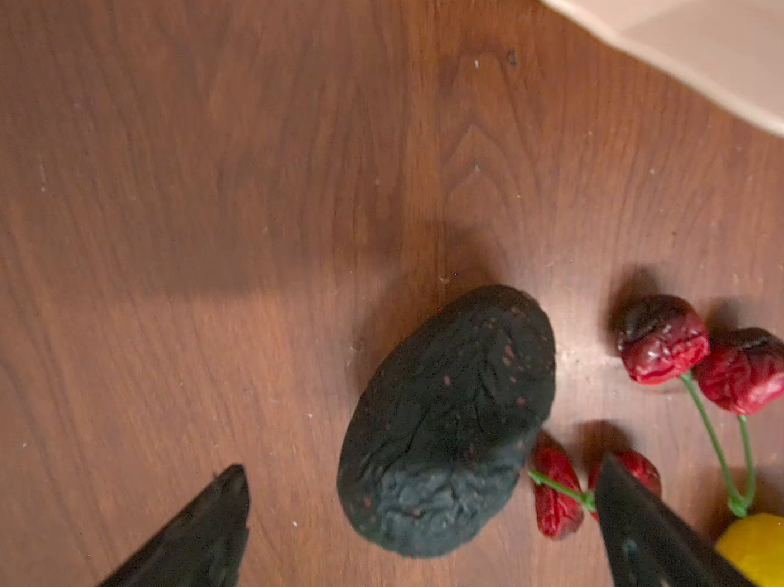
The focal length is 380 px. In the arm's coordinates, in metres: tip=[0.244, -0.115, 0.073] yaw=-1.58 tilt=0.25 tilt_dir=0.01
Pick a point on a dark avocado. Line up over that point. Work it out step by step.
Dark avocado: pixel (448, 427)
Spot straight below the gripper: (421, 443)
Error right in the image ≈ 0.008 m
Error up in the image ≈ 0.003 m
Image right, in the arm's axes = (cos(yaw), sin(yaw)) = (cos(-1.58), sin(-1.58)) = (-0.009, -1.000)
Image up, in the arm's axes = (-sin(yaw), cos(yaw)) = (1.000, -0.009)
Move = error right × image right + error up × image up = 0.008 × (-0.009, -1.000) + 0.003 × (1.000, -0.009) = (0.003, -0.008) m
New position = tip + move = (0.244, -0.115) + (0.003, -0.008) = (0.247, -0.123) m
Length of the move = √(0.003² + (-0.008)²) = 0.009 m
Lined up before moving (within 0.02 m)? 0.009 < 0.02, so yes
